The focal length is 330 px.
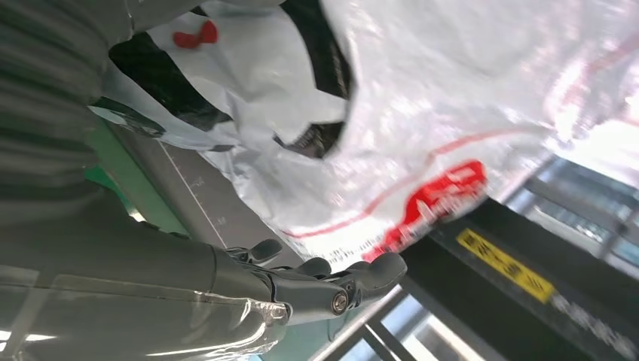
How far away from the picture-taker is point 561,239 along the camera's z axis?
0.223m

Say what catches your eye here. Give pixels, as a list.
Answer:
- package (422, 98)
